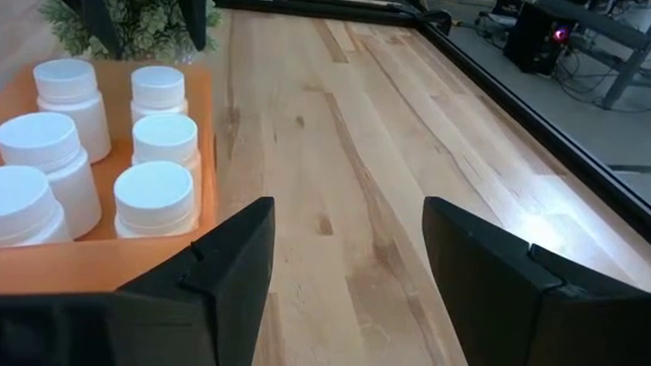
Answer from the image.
(1) Distance of the basket @ (88, 255) from the lens? [cm] Return JSON.
Solution: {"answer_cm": 16.1}
(2) how much to nudge the hand left or right for the basket @ (88, 255)
[cm] Return JSON. Count left as positive.
Solution: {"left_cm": 10.9}
(3) wrist view, how much up or down to line the jaws with the basket @ (88, 255)? [cm] Return JSON. Use signs: + is down.
Solution: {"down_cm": 4.1}
